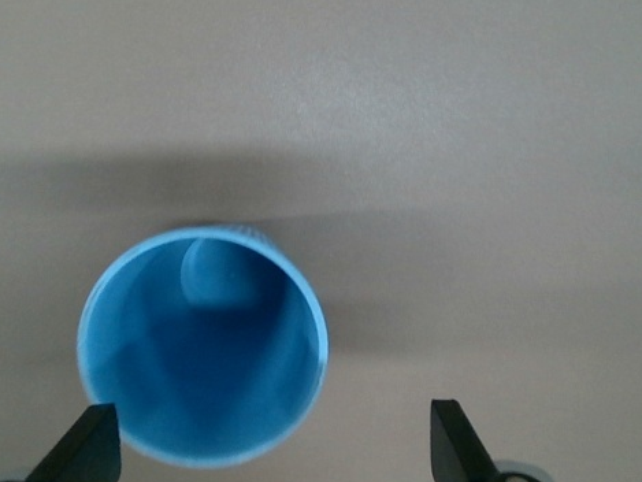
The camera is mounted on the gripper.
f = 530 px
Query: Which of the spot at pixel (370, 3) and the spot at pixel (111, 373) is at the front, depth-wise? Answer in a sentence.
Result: Pretty sure it's the spot at pixel (111, 373).
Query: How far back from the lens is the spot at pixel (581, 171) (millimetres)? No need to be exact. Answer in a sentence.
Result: It's about 285 mm away.
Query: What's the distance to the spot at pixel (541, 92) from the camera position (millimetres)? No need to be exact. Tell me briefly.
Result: 276 mm.
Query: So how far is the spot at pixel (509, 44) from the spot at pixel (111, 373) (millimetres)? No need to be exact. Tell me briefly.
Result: Around 242 mm, point to point.
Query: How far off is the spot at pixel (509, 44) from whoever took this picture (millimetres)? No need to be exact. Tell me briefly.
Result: Estimated at 270 mm.
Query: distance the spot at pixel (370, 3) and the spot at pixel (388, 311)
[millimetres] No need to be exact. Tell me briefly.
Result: 161 mm
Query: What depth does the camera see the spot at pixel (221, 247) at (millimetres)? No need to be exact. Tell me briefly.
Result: Estimated at 278 mm.
